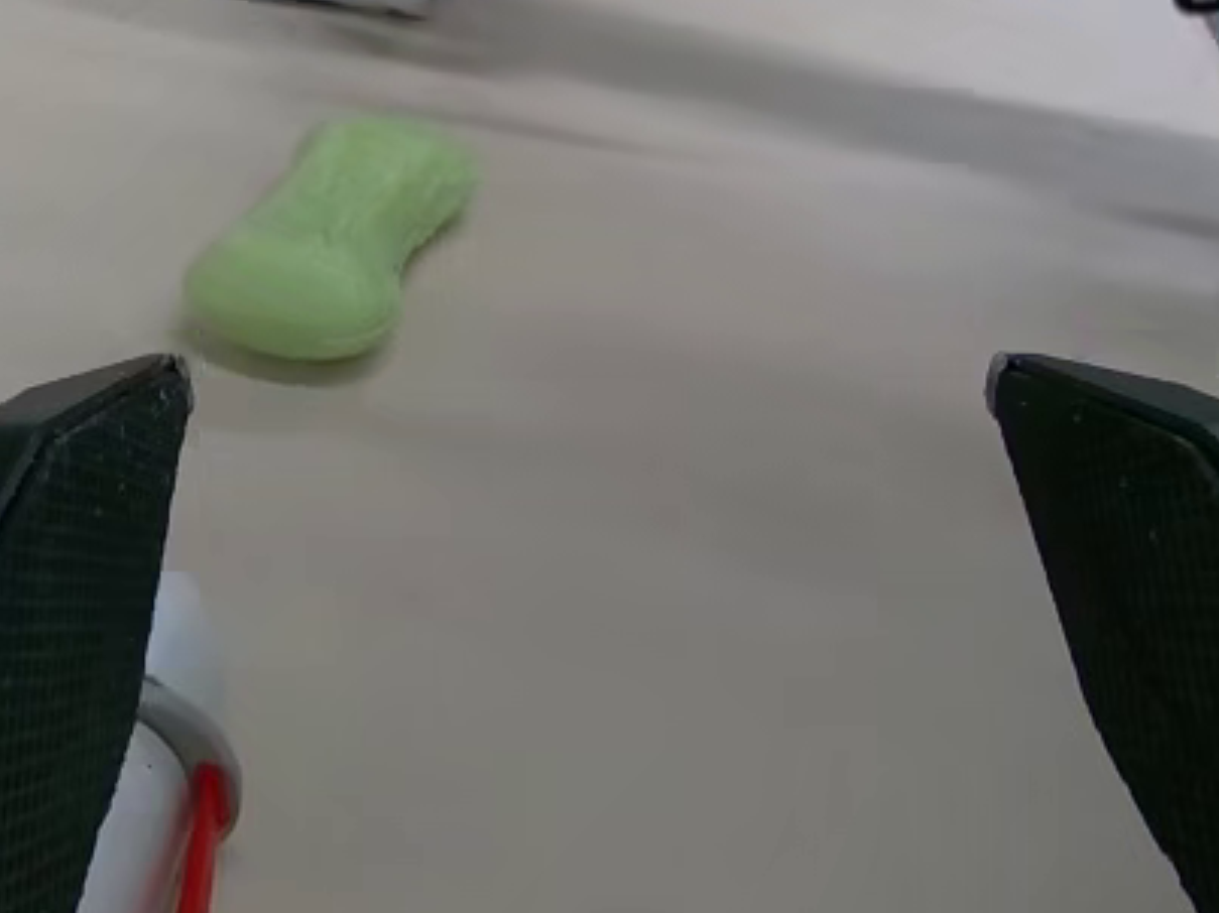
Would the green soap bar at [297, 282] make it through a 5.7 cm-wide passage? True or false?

true

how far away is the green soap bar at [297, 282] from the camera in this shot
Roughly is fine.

about 0.25 m

